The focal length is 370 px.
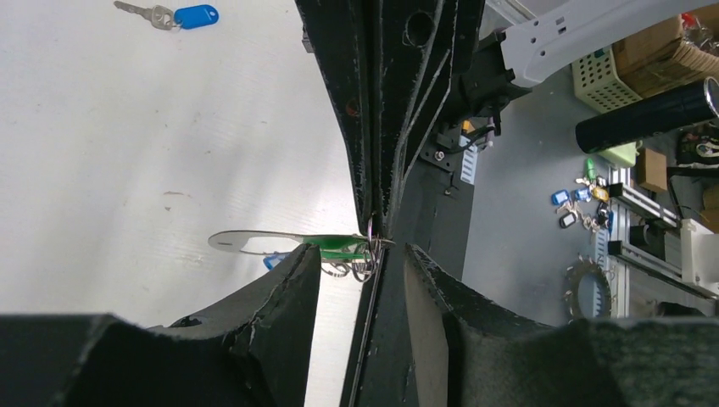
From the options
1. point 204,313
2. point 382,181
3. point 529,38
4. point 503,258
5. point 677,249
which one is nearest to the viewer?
point 204,313

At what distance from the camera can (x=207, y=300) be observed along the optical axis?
369 millimetres

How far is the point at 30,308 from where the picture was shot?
30.3 centimetres

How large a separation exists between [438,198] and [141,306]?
15.27 inches

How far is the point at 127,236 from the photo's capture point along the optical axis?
0.344 m

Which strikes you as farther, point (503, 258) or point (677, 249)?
point (677, 249)

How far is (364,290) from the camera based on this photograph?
0.457m

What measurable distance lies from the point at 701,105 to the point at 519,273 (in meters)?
0.386

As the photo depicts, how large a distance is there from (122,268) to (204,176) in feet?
0.379

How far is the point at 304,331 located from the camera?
0.357ft

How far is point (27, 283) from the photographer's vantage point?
305 mm

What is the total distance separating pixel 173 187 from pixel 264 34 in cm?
21.7

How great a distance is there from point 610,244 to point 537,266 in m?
0.236

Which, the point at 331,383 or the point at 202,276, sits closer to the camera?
the point at 202,276

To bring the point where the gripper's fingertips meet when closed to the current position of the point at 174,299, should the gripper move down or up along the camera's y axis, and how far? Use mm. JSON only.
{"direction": "down", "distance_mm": 72}

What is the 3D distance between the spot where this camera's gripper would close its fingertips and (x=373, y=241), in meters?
0.011

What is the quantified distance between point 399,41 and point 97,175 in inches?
13.60

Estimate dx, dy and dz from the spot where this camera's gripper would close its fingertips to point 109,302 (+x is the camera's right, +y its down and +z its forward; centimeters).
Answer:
(-22.9, 6.8, 18.1)

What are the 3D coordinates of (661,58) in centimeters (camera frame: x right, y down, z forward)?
(50.4, -25.1, 61.5)

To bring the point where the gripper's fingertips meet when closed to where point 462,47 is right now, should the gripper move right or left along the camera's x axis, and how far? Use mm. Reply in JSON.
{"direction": "right", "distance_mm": 43}

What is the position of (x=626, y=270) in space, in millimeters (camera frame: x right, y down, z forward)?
(541, 131, 753)

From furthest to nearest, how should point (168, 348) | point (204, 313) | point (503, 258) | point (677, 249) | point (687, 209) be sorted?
point (687, 209), point (677, 249), point (503, 258), point (204, 313), point (168, 348)

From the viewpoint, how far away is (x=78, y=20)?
13.90 inches

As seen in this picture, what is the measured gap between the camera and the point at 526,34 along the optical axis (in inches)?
16.28

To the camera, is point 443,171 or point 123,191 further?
point 443,171

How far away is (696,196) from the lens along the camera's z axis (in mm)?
3014

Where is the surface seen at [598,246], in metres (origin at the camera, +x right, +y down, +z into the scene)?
(0.460, 0.078, 0.717)
